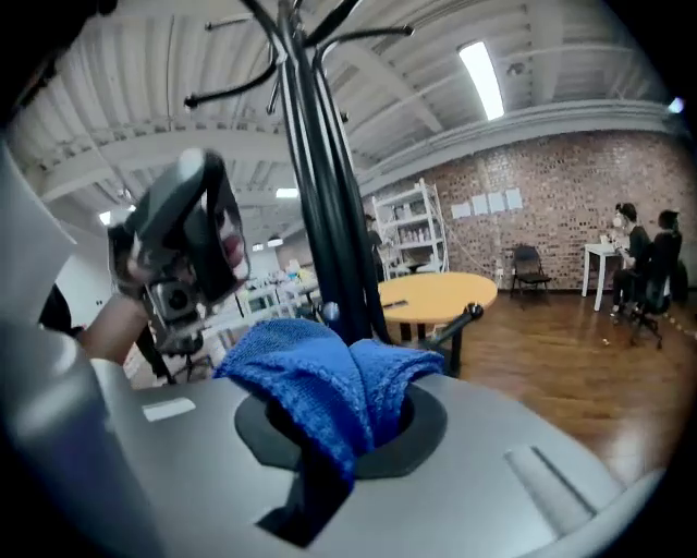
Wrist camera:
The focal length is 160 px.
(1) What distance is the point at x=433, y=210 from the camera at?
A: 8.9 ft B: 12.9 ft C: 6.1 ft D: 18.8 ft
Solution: A
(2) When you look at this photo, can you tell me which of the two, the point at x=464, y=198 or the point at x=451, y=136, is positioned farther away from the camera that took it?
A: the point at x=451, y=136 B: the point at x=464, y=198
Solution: B
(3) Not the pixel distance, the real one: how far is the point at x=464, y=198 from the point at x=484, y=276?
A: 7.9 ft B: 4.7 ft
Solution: B
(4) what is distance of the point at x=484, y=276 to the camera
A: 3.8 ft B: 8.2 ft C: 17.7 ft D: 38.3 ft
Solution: B
